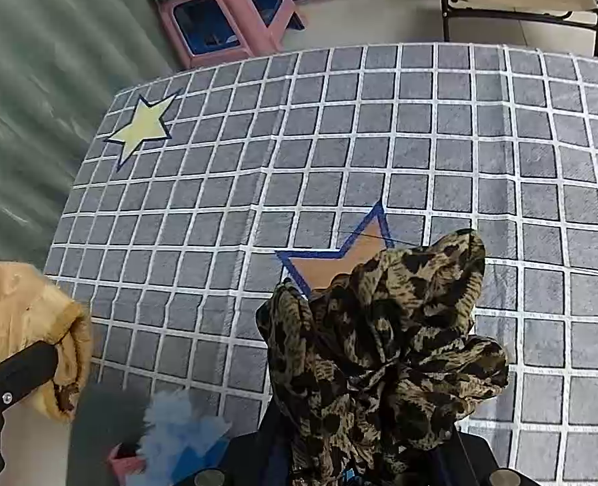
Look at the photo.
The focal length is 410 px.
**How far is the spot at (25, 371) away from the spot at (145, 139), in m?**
Around 0.408 m

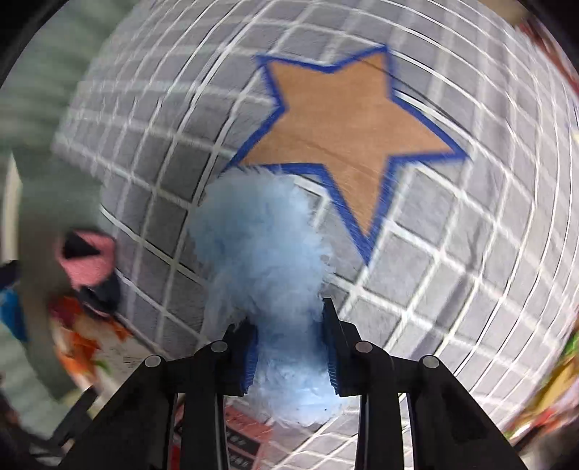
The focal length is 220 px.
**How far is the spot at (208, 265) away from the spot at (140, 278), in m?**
Around 0.073 m

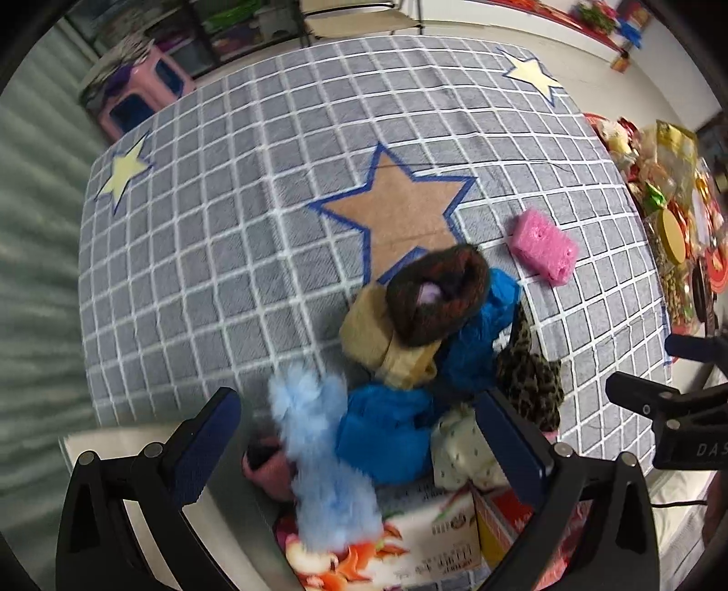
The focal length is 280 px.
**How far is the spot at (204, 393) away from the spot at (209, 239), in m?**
Around 0.147 m

